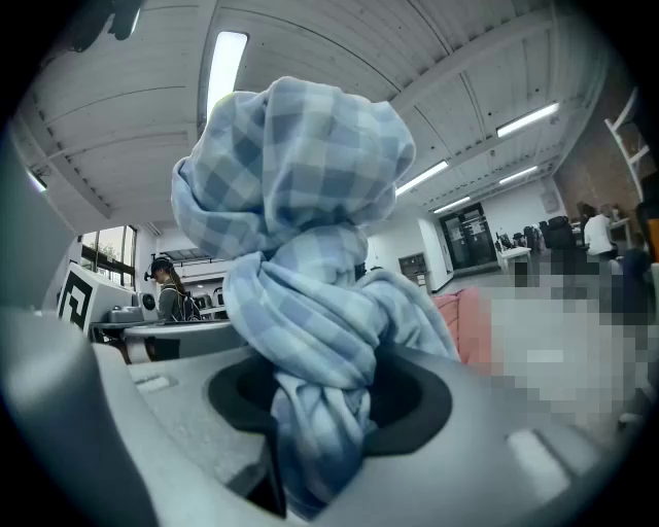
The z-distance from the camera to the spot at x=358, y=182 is 0.08 m.
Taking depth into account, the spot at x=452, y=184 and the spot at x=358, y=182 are 5.17 m apart.
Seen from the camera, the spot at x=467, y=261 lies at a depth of 4.43 m.
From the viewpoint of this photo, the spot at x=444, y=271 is 4.55 m away.
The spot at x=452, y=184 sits 3.31 m from the camera.
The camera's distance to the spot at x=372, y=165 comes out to 0.07 m.
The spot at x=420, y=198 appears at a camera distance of 4.03 m.
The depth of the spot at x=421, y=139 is 1.90 m.
